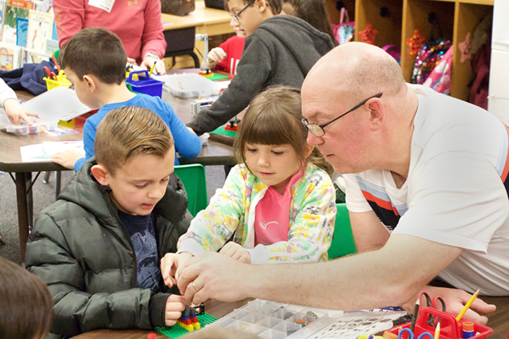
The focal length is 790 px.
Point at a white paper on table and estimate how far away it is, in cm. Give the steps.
Location: (48, 150)
Endpoints: (21, 154), (82, 144)
Span in pixels = √((82 − 21)² + (154 − 144)²) = 62 px
Actual span ≈ 19.4 cm
Distance from the camera = focal length × actual span / span in pixels = 790 × 19.4 / 62 = 247.2 cm
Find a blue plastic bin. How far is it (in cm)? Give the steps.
Location: (145, 84)
Endpoints: (129, 76), (161, 91)
Span in pixels = √((161 − 129)² + (91 − 76)²) = 35 px
Actual span ≈ 13.1 cm
Distance from the camera = focal length × actual span / span in pixels = 790 × 13.1 / 35 = 295.7 cm
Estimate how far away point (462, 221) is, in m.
1.642
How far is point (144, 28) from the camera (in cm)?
349.0
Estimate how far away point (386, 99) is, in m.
1.753
